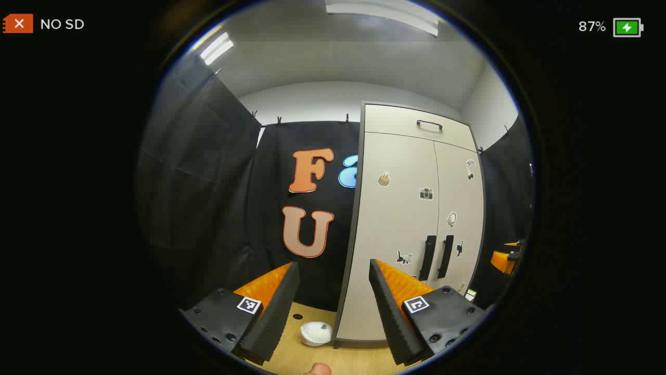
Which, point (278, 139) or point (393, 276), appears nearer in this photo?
point (393, 276)

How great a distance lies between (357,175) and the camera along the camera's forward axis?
19.35 inches

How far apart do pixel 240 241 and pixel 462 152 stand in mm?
1519

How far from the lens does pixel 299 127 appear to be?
1297 mm

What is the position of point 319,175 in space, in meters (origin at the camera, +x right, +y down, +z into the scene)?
(-0.084, -0.112, 1.115)

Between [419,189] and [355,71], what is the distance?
1939mm

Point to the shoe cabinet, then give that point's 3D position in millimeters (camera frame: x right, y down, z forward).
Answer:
(400, 229), at (187, 122, 413)

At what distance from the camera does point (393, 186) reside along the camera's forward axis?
0.451 meters

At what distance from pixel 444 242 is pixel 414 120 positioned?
18.09 inches

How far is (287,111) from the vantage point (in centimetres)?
175.2

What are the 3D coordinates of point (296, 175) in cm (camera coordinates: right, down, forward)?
(-25.4, -12.0, 117.2)

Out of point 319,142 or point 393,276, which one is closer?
point 393,276

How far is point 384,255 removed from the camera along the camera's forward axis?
405 millimetres

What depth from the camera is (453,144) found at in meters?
0.404

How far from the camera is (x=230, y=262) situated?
1.039m

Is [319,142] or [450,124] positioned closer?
[450,124]

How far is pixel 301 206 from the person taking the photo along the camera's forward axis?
1.096 metres

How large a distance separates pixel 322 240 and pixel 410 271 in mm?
671
